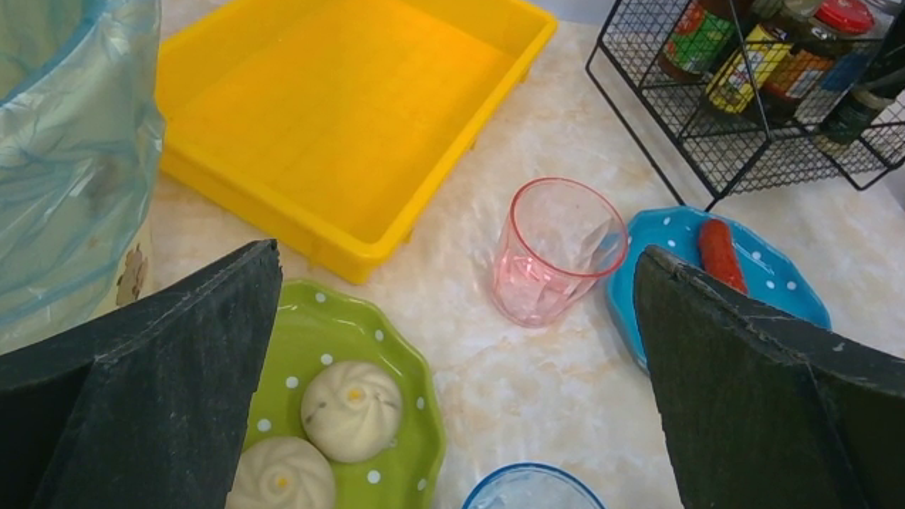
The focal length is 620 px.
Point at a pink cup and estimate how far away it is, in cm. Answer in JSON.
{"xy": [563, 240], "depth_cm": 46.3}
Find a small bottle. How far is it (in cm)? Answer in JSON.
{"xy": [769, 41], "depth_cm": 56.2}
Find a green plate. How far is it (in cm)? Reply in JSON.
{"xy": [333, 329], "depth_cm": 41.0}
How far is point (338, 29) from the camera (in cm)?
63.6
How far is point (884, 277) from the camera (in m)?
0.587
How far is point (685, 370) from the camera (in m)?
0.115
